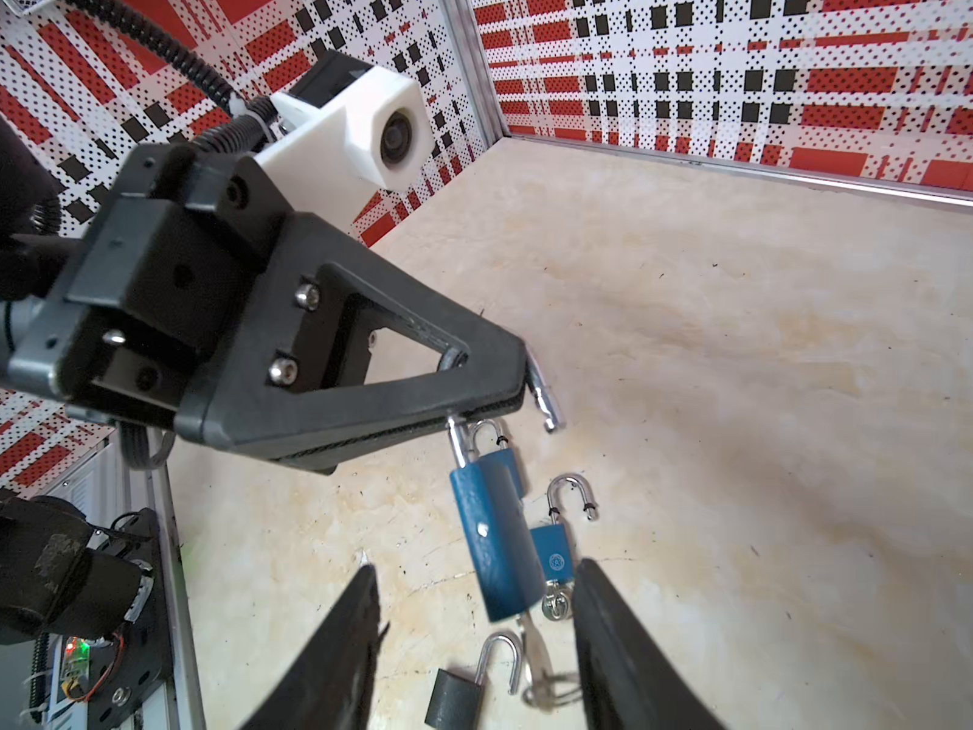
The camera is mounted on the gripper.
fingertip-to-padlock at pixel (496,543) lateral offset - Right by 0.7 centimetres
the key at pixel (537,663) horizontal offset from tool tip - Right by 4.3 centimetres
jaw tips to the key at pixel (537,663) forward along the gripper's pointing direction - 8.4 centimetres
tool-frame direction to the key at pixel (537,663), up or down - Down
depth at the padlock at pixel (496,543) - 9.4 centimetres
